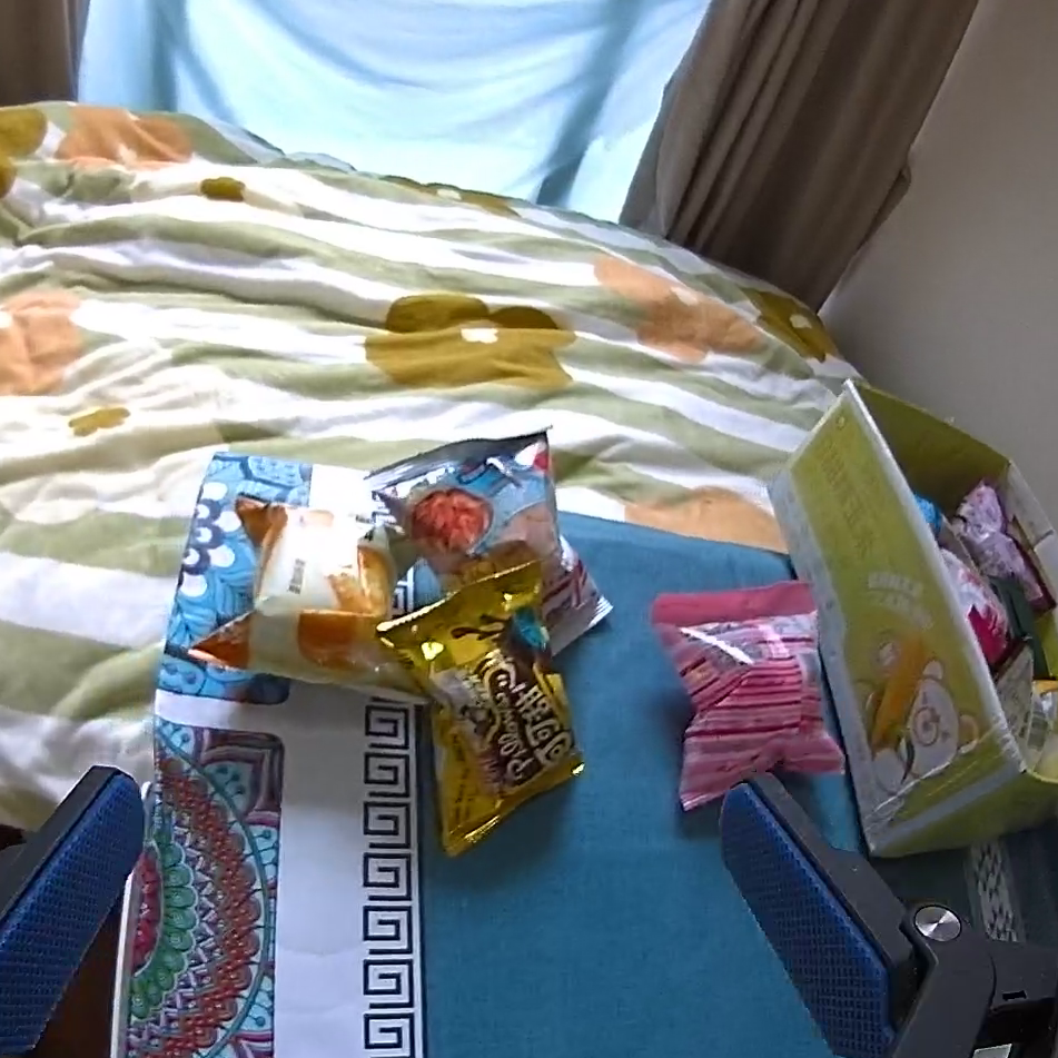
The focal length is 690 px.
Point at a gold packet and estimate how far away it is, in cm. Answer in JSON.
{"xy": [476, 650], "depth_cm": 29.9}
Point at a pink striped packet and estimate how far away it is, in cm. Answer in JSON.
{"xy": [742, 650], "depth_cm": 34.6}
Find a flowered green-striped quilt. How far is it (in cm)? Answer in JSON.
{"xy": [117, 298], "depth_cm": 76.1}
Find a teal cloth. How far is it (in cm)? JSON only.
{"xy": [618, 1037], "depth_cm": 26.5}
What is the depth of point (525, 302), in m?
0.907
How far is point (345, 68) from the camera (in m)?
1.122
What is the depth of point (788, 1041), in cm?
27.2
